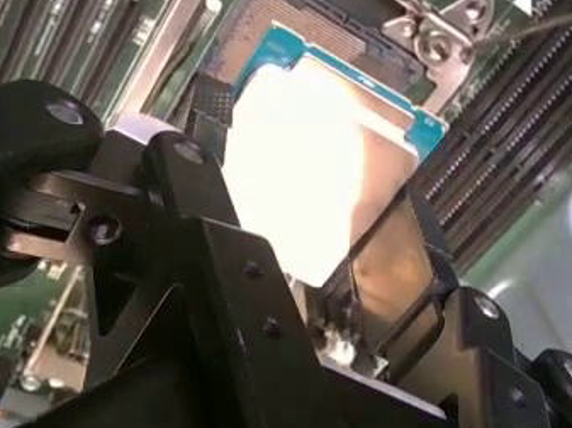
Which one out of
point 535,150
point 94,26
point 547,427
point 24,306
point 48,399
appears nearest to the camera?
point 547,427

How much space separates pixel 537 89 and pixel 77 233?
0.13 metres

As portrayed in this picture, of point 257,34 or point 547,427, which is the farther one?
point 257,34

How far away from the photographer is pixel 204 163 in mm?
111

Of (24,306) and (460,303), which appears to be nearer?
(460,303)

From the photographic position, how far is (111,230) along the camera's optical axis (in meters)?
0.10

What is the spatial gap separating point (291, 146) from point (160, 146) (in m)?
0.04

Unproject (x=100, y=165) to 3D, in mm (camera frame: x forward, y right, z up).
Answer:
(106, -29, 8)

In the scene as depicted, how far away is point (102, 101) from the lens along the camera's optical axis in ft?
0.57

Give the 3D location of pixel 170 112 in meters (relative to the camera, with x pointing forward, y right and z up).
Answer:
(0.175, -0.030, 0.026)

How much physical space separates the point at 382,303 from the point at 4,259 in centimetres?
7.6

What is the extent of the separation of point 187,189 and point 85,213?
0.01m

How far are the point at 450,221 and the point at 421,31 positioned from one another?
64 mm

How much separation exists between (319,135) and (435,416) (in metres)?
0.07

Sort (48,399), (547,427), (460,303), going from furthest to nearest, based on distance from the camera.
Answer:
(48,399) > (460,303) > (547,427)

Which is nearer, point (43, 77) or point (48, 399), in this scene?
point (43, 77)

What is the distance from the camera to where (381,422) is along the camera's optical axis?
8.7 centimetres

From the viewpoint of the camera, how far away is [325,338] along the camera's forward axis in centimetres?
21.3

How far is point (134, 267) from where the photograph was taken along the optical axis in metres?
0.10

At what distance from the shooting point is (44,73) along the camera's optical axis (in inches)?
6.61

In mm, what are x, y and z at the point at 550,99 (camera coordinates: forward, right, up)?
(185, 73, 32)

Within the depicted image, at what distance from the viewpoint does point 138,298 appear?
0.10m

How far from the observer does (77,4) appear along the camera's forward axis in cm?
15.9
